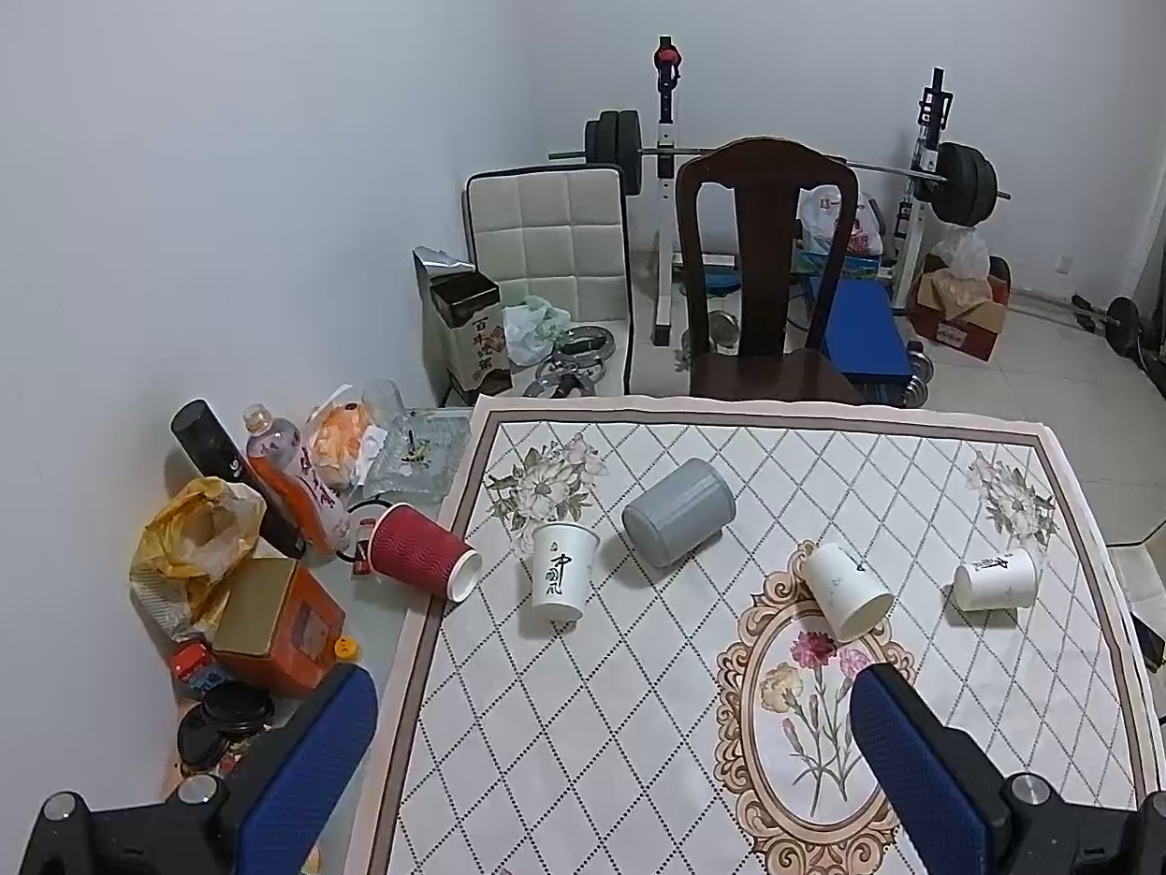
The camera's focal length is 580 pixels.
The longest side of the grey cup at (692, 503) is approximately 11.9 centimeters.
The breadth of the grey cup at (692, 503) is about 7.8 centimeters.
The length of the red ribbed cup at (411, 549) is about 12.9 centimeters.
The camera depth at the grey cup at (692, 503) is 59.5 centimeters.
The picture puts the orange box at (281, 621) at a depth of 49.1 centimeters.
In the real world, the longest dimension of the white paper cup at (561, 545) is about 10.3 centimeters.
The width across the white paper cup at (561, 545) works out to 6.0 centimeters.
